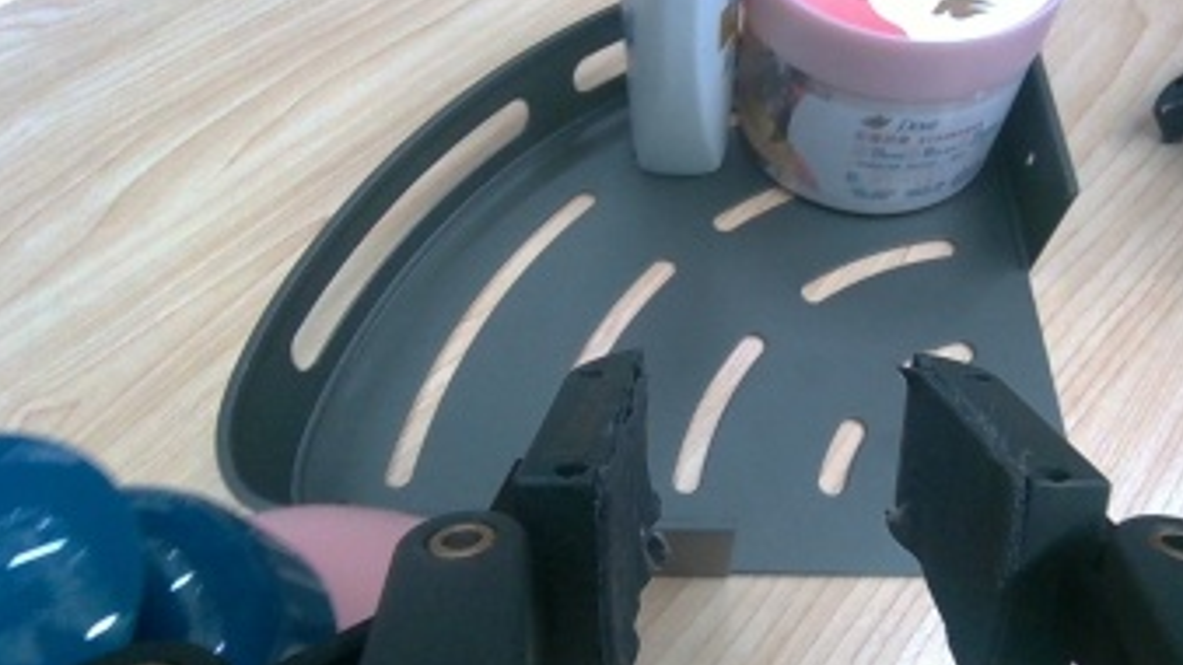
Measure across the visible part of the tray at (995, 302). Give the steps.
Real size ≈ 21.7 cm
Opposite edges: (309, 245), (1044, 343)
Apparent size = √((1044 - 309)² + (343 - 245)²) = 742 px
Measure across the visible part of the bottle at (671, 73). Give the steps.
Real size ≈ 3.2 cm
Opposite edges: (628, 73), (733, 73)
Apparent size = 733 - 628 = 105 px
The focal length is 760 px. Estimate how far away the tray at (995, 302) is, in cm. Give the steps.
Distance from the camera = focal length · real size / apparent size = 760 · 21.7 / 742 = 22.2 cm
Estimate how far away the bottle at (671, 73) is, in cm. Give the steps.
Distance from the camera = focal length · real size / apparent size = 760 · 3.2 / 105 = 23.2 cm
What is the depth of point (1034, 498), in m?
0.074
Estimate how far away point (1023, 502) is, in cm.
7.5
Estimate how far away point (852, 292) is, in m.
0.246
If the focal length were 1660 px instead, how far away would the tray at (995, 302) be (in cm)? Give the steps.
Distance from the camera = focal length · real size / apparent size = 1660 · 21.7 / 742 = 48.5 cm
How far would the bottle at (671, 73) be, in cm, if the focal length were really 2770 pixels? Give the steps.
Distance from the camera = focal length · real size / apparent size = 2770 · 3.2 / 105 = 84.4 cm
